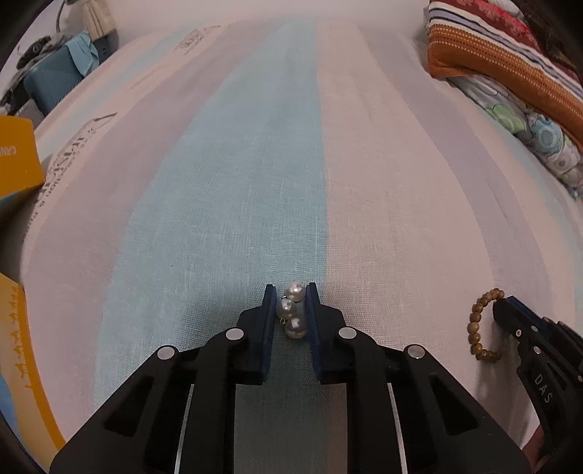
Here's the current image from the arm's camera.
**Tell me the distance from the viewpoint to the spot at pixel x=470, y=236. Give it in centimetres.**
14.5

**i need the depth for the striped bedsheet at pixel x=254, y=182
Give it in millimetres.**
160

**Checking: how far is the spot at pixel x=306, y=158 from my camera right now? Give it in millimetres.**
177

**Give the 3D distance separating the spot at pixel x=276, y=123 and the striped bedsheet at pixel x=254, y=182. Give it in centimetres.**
8.5

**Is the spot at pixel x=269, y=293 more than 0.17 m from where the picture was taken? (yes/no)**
no

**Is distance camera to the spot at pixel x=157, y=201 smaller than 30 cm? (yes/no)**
yes

